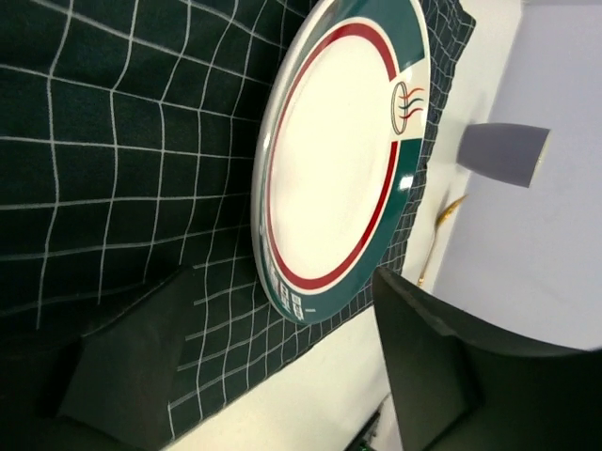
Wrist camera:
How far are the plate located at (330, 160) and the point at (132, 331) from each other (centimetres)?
15.1
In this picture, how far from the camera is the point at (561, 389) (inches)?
1.9
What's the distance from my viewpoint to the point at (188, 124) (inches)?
5.0
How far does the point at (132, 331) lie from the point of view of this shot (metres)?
0.092
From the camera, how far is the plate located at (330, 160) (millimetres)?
213
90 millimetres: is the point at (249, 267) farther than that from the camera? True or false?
true
